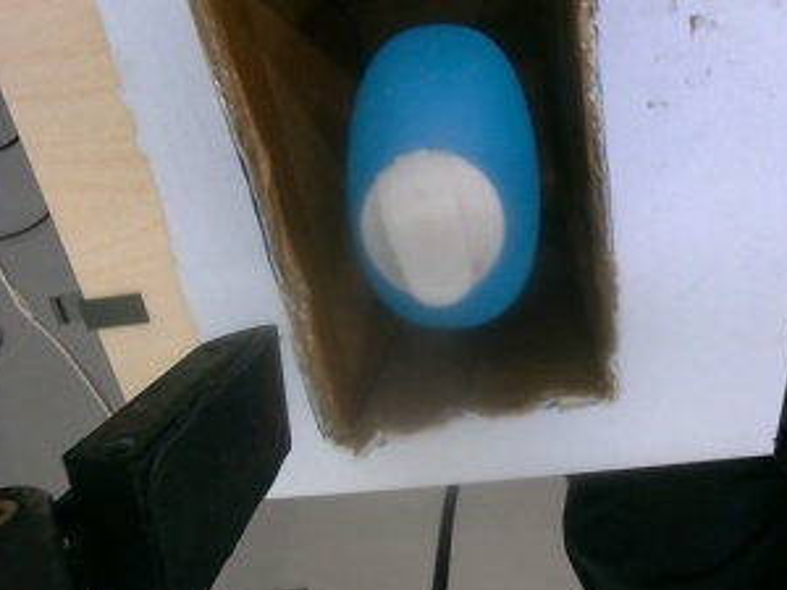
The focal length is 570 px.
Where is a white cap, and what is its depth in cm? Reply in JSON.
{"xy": [431, 216], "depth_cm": 12.3}
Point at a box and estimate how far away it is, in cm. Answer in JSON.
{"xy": [397, 373], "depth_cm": 21.8}
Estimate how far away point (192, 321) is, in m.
0.363
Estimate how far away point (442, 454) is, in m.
0.381
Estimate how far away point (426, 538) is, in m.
1.248
